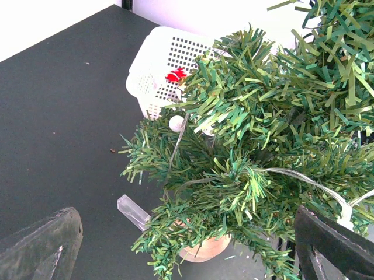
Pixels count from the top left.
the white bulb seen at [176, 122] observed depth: 0.217m
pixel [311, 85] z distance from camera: 0.124m
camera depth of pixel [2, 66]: 0.515m
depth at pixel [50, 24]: 0.592m
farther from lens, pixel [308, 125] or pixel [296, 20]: pixel [296, 20]
